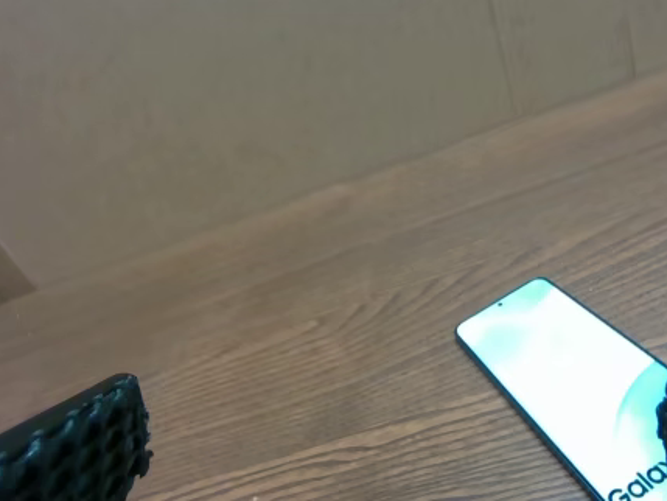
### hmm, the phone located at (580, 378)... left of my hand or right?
right

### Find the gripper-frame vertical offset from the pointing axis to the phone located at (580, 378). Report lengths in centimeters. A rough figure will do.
13 down

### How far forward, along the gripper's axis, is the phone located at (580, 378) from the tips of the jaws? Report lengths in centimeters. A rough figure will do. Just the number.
14

